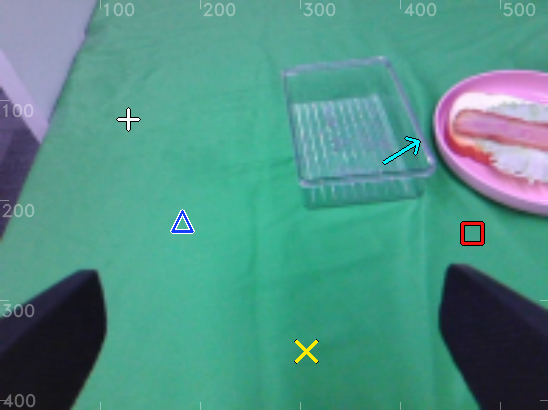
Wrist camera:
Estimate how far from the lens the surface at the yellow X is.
It's about 0.352 m away.
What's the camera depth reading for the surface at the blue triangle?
Its depth is about 0.442 m.
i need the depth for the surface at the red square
The camera is 0.411 m from the surface at the red square.
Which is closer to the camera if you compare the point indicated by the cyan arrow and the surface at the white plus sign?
The point indicated by the cyan arrow is nearer.
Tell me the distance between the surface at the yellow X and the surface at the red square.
They're about 0.198 m apart.
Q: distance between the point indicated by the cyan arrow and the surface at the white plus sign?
It's about 0.357 m.
